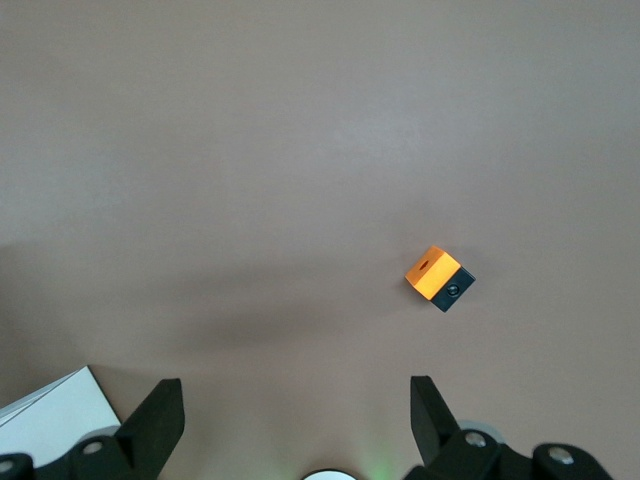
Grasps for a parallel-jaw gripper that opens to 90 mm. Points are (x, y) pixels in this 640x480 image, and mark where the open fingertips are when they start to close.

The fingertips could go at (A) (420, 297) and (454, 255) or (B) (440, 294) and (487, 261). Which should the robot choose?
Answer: A

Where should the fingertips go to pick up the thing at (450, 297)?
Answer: [[421, 297], [457, 258]]

